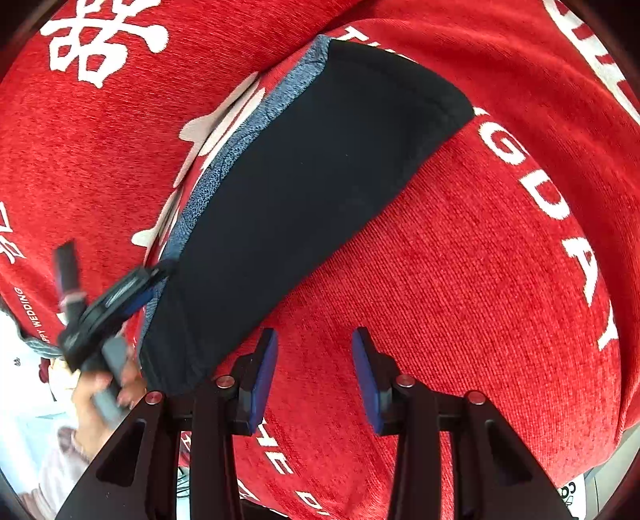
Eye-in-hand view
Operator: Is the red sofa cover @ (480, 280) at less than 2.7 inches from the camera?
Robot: nope
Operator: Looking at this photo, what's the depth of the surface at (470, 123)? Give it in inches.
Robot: 4.3
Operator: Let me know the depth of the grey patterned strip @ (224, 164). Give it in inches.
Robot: 7.7
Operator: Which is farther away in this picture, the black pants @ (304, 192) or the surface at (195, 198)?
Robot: surface at (195, 198)
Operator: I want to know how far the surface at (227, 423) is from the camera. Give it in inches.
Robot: 2.5
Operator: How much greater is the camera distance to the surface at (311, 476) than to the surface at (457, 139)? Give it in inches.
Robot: 1.4
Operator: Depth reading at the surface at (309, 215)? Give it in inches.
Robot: 5.7
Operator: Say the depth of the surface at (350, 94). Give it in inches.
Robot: 5.0
